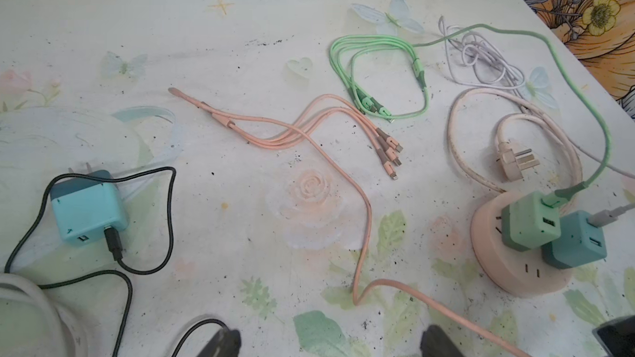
If the teal plug @ (581, 247) were shoved sideways into the teal charger @ (87, 203), which side of the teal plug @ (581, 247) would take the hit, left or right, as the camera sees it?
Answer:
left
In the camera image, which way should you move to go from the teal plug @ (581, 247) toward the teal charger @ (87, 203), left or right?
Answer:
left
